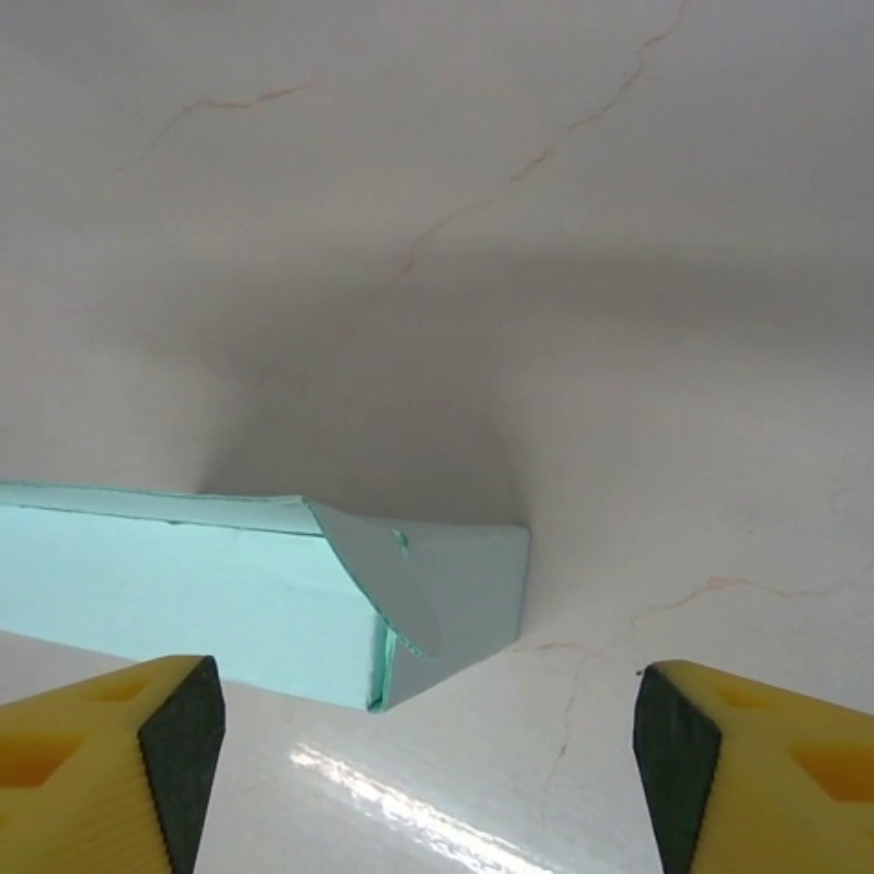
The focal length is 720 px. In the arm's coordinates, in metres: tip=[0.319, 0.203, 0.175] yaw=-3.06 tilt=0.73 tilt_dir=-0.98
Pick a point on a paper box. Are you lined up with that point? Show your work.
Paper box: pixel (319, 601)
Where the gripper would land if lowered vertically: (617, 609)
Offset right in the image ≈ -0.052 m
Offset up in the image ≈ 0.007 m
Image right, in the arm's axes = (cos(yaw), sin(yaw)) = (cos(-3.06), sin(-3.06)) = (-0.997, -0.082)
Image up, in the arm's axes = (-sin(yaw), cos(yaw)) = (0.082, -0.997)
Move = offset right × image right + offset up × image up = -0.052 × (-0.997, -0.082) + 0.007 × (0.082, -0.997) = (0.052, -0.003) m
New position = tip + move = (0.319, 0.203) + (0.052, -0.003) = (0.371, 0.200) m
Distance to move = √(0.052² + (-0.003)²) = 0.052 m
Lined up (within 0.02 m)? 0.052 ≥ 0.02, so no
